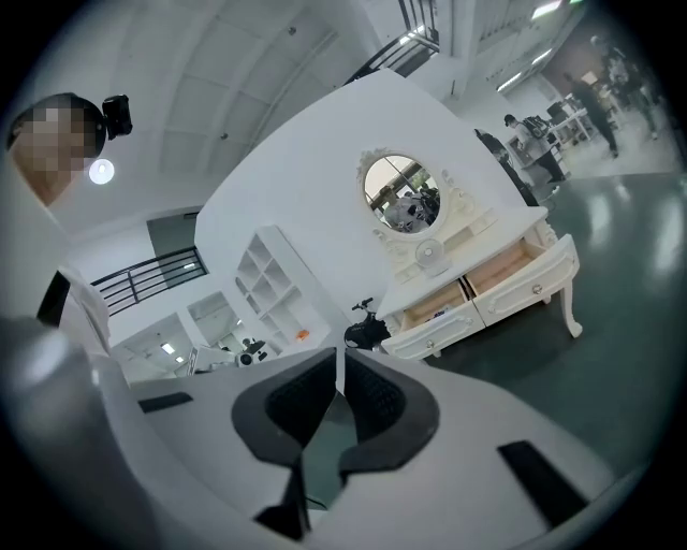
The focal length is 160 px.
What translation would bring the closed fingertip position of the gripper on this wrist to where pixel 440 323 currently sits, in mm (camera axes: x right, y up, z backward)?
(357, -130, -398)

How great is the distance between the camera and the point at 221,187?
182.2 cm

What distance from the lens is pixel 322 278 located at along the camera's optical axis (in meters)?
1.532

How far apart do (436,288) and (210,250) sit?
3320 mm

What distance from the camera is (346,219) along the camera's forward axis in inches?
48.64

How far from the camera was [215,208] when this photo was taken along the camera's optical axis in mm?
2023

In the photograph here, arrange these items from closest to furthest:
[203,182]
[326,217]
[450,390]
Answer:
[450,390] < [326,217] < [203,182]

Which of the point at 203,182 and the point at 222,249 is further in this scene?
the point at 203,182

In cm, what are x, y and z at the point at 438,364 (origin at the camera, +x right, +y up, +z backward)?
(80.5, -76.9, -111.7)

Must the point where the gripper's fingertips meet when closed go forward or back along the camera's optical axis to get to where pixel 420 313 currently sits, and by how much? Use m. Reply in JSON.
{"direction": "forward", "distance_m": 0.719}

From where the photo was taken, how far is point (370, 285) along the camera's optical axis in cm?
132.0

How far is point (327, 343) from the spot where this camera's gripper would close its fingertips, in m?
1.275

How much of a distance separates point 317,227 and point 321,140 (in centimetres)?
72.8

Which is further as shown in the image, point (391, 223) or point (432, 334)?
point (391, 223)

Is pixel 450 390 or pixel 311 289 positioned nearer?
pixel 450 390

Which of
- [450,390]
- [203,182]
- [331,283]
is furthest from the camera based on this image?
[203,182]

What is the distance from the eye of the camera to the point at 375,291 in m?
1.318

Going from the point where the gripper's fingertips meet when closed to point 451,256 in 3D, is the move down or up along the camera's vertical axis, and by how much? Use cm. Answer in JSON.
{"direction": "up", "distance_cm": 14.1}

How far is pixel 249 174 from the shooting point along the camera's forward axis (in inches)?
60.16

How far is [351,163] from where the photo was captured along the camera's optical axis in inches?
41.81

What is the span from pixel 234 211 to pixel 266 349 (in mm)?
2058

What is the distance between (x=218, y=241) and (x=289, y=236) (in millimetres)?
1596

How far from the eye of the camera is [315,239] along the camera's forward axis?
1.424 m

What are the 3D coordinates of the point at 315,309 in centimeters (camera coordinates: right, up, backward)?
(-22.5, -32.8, -136.6)

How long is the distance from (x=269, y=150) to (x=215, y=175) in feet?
12.854

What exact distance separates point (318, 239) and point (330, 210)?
27.9 cm

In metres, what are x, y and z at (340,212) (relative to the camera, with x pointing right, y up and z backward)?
(-0.003, 0.470, -1.233)
